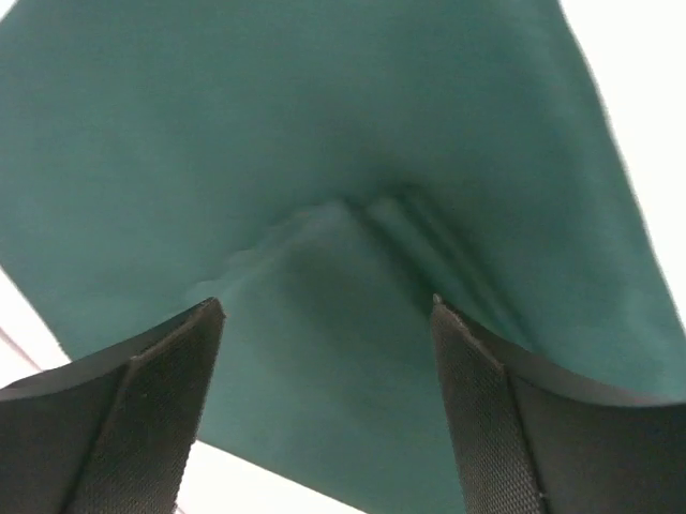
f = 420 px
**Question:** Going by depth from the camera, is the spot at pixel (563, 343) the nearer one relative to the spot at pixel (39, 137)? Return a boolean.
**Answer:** True

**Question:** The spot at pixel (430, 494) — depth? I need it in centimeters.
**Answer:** Roughly 24.1 cm

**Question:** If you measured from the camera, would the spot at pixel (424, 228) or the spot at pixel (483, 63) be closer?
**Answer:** The spot at pixel (483, 63)

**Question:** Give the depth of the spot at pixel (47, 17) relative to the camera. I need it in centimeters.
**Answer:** Roughly 20.1 cm

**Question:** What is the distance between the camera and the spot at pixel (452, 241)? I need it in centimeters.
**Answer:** Roughly 17.7 cm

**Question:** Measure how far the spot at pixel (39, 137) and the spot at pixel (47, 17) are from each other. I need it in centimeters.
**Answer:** Roughly 6.5 cm

